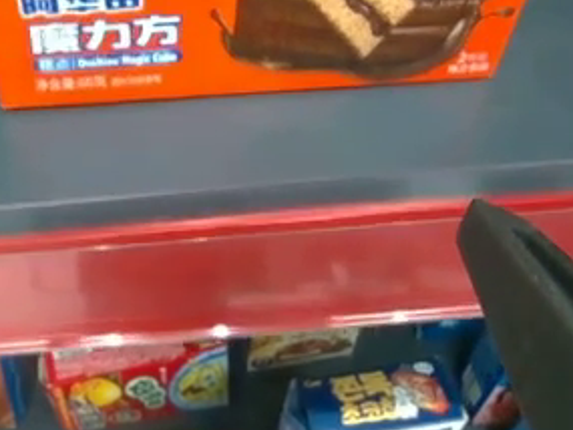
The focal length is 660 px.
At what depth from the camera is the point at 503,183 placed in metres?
0.220

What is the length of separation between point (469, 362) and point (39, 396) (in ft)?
1.152

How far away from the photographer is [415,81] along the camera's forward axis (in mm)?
244

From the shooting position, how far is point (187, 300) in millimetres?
196

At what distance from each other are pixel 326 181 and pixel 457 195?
41mm

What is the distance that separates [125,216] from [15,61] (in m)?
0.064

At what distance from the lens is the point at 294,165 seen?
0.686ft

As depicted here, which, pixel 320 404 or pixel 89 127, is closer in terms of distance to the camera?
pixel 89 127

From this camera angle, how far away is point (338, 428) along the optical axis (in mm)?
404

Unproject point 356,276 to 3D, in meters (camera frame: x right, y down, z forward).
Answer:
(0.020, 0.019, 0.208)

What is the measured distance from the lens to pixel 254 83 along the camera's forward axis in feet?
0.754

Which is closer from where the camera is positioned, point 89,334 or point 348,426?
point 89,334

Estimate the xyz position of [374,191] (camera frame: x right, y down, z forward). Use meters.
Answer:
(0.025, -0.007, 0.207)

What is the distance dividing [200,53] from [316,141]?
4.7 centimetres

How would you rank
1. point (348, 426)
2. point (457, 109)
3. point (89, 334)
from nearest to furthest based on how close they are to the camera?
1. point (89, 334)
2. point (457, 109)
3. point (348, 426)

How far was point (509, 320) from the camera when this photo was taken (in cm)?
11.9

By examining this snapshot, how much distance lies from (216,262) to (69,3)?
0.089 m

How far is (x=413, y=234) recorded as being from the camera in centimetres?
20.7

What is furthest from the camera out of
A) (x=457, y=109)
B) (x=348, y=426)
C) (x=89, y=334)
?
(x=348, y=426)

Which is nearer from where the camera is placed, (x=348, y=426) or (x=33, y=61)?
(x=33, y=61)

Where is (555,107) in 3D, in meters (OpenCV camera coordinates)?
(0.086, -0.035, 0.243)

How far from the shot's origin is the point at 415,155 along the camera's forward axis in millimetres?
220

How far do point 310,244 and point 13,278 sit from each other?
0.288 feet
